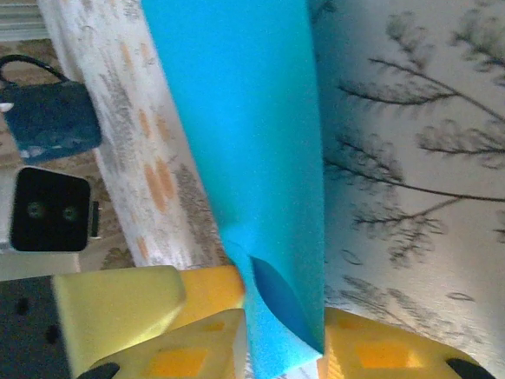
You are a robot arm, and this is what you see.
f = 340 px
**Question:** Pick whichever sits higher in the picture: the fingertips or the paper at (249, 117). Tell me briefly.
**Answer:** The paper at (249, 117) is higher in the picture.

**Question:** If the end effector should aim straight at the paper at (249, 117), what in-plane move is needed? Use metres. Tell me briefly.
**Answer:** Shift it 0.009 metres to the left and 0.051 metres up.

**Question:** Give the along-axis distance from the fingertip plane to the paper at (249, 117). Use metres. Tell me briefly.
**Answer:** 0.028 metres.

